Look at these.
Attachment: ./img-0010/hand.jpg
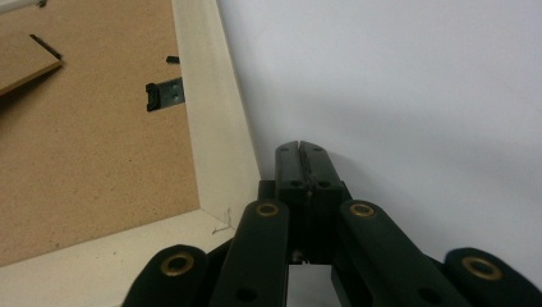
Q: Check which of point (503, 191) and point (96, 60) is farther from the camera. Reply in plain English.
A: Point (96, 60), it's more distant.
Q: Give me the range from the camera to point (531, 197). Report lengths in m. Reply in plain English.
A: Its depth is about 0.103 metres.
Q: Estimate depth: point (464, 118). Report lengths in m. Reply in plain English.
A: Point (464, 118) sits about 0.119 metres away.
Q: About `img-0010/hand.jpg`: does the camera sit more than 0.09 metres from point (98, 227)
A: yes
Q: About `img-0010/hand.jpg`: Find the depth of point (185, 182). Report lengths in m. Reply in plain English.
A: 0.150 metres or so.
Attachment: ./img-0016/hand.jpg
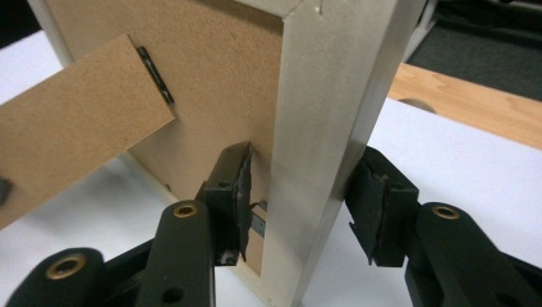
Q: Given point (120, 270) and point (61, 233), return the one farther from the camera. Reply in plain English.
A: Point (61, 233) lies farther out.
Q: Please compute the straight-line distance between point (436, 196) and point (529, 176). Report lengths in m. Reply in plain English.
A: Straight line: 0.083 metres.
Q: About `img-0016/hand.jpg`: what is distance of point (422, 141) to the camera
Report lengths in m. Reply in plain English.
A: About 0.262 metres.
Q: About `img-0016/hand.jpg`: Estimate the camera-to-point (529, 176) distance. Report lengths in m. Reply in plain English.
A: 0.231 metres from the camera.
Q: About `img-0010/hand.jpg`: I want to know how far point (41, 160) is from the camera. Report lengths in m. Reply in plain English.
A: I'd estimate 0.172 metres.
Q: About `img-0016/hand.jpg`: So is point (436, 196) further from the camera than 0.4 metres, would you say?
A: no
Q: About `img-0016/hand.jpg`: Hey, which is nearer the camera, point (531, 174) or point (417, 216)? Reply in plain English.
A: Point (417, 216), it seems.
